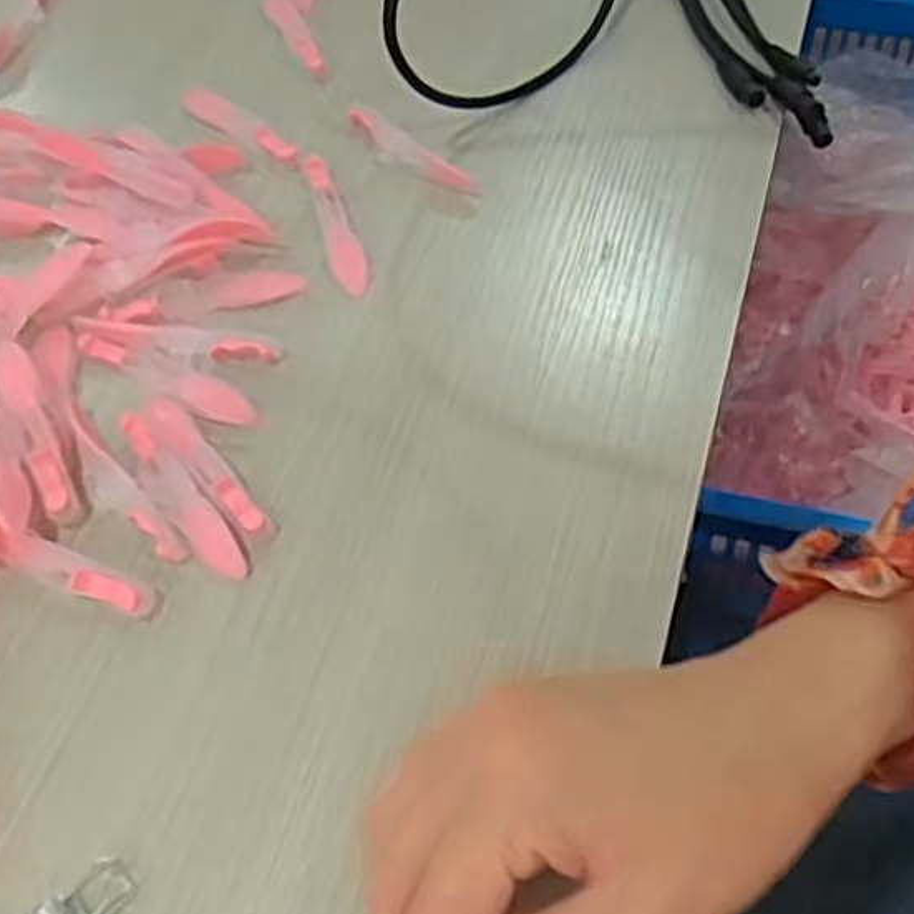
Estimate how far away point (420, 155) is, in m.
0.45
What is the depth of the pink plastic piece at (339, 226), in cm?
43.9
